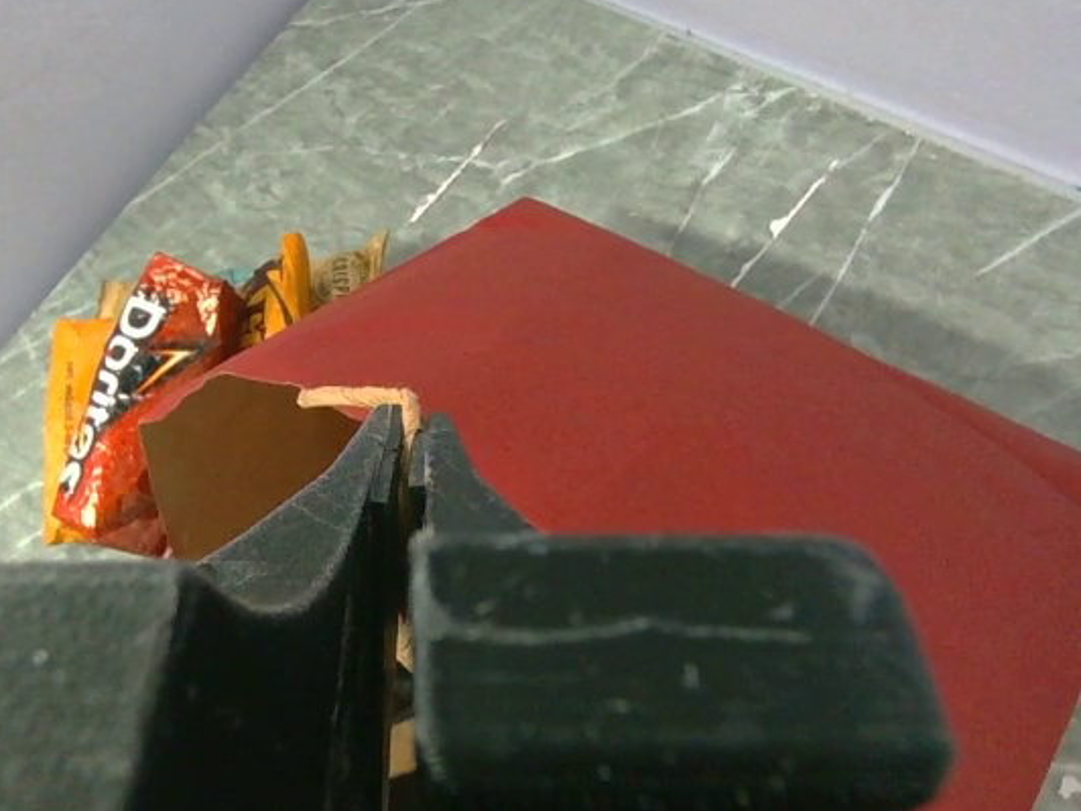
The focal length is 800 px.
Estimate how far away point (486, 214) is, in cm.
58.1
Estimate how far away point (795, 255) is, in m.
0.478
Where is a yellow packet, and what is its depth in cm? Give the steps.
Location: (279, 299)
Endpoints: (240, 341), (308, 260)
Size in the image = sqrt((308 - 240)^2 + (341 - 260)^2) = 106 px
Real size: about 6.9 cm
Distance = focal length * real size / size in the image = 800 * 6.9 / 106 = 52.1 cm
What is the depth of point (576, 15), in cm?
62.2
